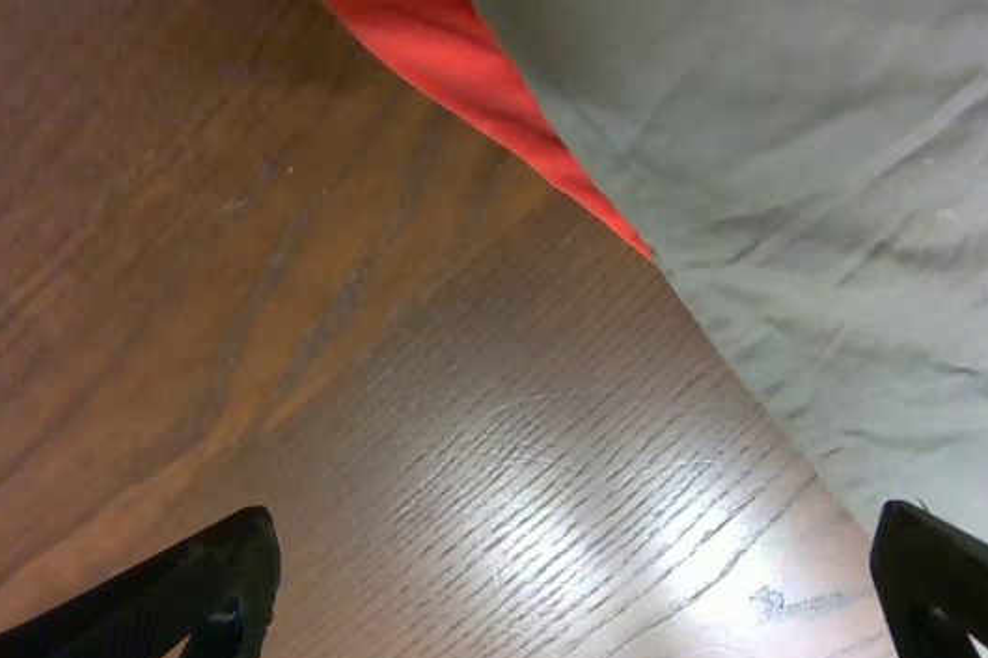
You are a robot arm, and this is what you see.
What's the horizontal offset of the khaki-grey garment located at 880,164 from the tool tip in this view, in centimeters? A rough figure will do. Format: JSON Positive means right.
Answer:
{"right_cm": 10}
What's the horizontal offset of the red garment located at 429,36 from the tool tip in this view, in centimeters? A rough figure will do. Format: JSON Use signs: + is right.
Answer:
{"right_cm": -4}
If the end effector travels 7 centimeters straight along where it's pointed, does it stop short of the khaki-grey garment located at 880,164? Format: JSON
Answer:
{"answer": true}
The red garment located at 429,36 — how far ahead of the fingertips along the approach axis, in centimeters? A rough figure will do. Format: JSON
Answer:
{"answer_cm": 13}
